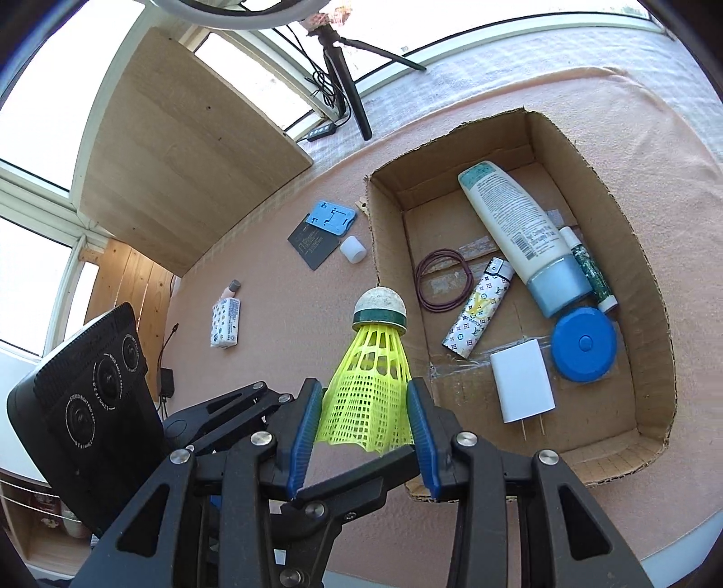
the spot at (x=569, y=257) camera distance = 14.9 cm
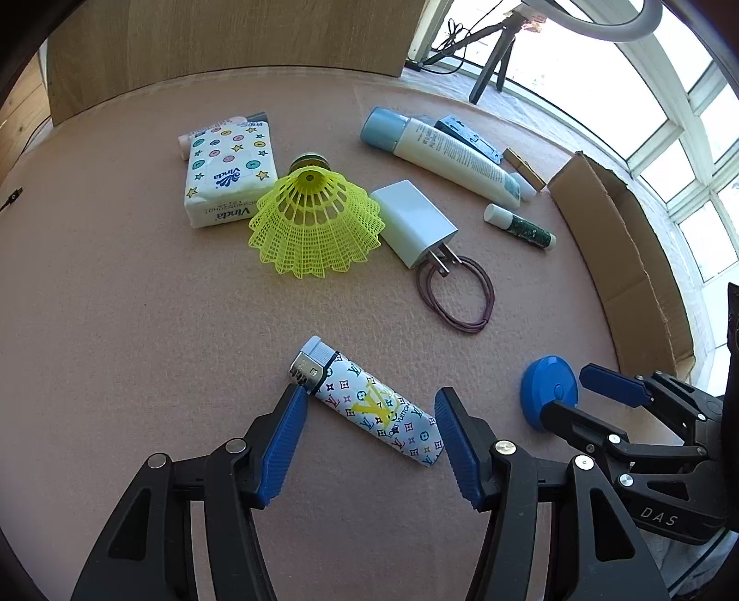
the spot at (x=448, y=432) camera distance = 9.9 cm
